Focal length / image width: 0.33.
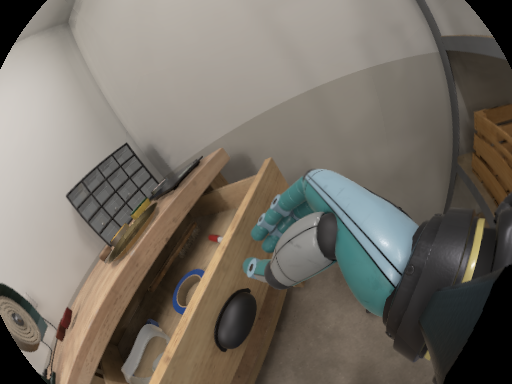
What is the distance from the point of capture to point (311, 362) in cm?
49.5

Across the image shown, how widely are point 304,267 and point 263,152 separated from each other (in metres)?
0.57

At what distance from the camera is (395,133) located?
394 mm

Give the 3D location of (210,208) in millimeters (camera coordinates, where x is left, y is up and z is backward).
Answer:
(154, -56, -564)

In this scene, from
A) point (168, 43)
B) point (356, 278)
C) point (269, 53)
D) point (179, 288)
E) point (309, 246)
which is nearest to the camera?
point (356, 278)

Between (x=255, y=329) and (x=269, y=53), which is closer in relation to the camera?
(x=269, y=53)

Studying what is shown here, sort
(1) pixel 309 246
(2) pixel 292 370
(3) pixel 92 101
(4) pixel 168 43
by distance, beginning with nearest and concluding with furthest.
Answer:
(1) pixel 309 246 < (4) pixel 168 43 < (2) pixel 292 370 < (3) pixel 92 101

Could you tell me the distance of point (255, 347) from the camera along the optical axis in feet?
1.69

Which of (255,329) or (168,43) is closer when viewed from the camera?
(168,43)

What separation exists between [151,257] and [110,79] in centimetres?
100.9

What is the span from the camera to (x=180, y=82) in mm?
514

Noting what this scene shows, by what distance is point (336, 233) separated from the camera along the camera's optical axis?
3.01 inches

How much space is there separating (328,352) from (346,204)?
2.995 ft

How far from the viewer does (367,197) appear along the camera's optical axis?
7.2cm

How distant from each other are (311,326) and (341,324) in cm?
16.0

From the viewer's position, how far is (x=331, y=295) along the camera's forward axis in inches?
29.40

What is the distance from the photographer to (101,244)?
22.47 inches

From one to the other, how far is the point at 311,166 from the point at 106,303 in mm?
698

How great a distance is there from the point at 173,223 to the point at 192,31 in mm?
610

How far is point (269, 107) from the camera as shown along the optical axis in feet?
1.64

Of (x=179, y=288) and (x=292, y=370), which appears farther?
(x=292, y=370)

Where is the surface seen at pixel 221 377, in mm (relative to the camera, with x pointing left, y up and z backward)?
(47, -255, -131)

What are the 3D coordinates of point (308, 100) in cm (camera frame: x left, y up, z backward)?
(-15.7, 27.3, -44.4)
